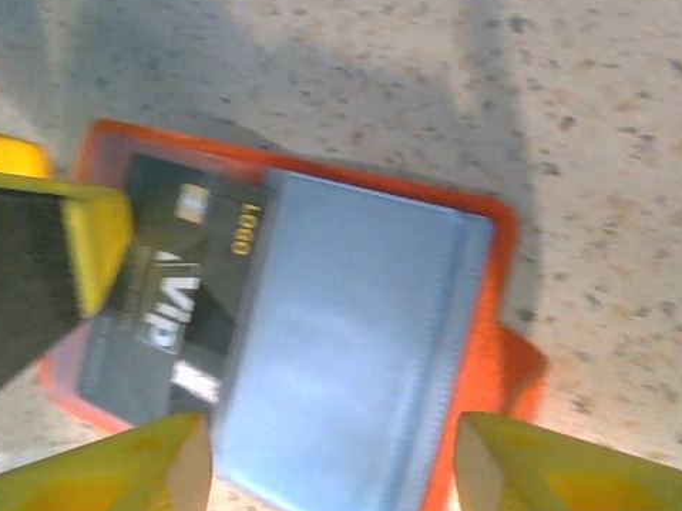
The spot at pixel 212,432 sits 16.7 cm from the camera.
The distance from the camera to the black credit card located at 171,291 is 17.2 cm.
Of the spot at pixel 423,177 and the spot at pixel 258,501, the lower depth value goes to the spot at pixel 423,177.
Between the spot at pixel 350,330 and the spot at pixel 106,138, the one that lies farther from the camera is the spot at pixel 106,138.
